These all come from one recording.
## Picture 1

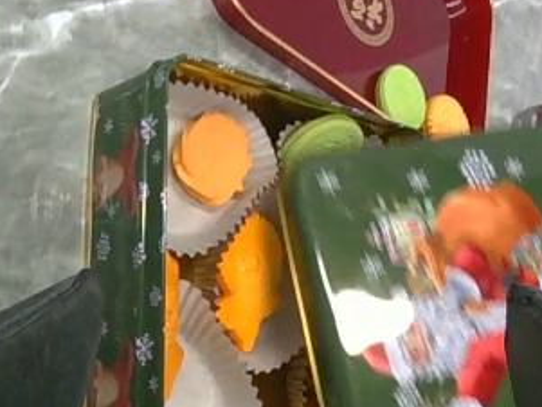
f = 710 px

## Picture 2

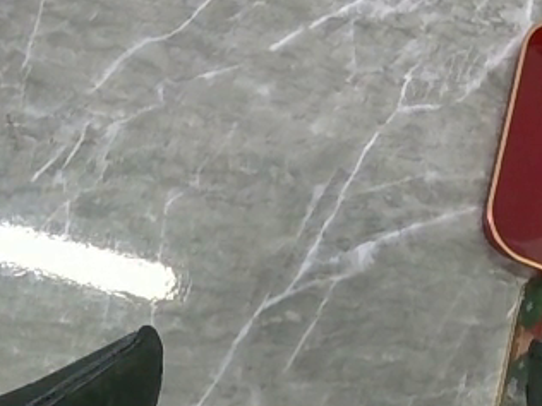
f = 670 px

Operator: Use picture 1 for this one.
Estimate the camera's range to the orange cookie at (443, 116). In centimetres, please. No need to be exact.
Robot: Roughly 47 cm.
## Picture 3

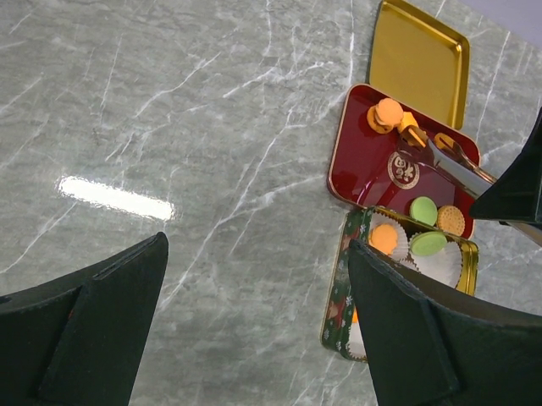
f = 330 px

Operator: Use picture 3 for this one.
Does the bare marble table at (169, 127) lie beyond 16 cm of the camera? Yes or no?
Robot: Yes
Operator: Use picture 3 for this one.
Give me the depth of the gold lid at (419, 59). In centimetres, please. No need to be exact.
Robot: 51 cm or so.
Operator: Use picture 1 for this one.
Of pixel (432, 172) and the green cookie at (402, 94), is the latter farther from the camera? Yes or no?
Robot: Yes
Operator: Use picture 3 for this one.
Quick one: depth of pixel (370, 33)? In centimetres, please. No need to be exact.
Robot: Depth: 49 cm.
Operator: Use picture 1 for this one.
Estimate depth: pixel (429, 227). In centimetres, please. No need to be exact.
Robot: It's roughly 31 cm from the lens.
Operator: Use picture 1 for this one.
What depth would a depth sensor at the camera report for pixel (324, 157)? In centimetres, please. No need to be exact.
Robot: 30 cm or so.
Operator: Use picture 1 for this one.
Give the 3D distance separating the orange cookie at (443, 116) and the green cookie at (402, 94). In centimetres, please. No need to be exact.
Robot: My estimate is 4 cm.
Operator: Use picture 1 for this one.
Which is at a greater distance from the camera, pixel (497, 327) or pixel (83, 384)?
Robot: That would be pixel (497, 327).
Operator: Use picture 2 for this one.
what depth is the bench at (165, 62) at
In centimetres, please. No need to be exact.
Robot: Somewhere near 39 cm.
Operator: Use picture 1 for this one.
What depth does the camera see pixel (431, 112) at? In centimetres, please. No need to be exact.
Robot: I'd say 46 cm.
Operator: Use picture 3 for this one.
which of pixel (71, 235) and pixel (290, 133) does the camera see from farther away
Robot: It's pixel (290, 133).
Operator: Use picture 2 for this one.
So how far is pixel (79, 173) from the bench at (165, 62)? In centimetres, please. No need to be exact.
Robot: About 8 cm, straight-line.
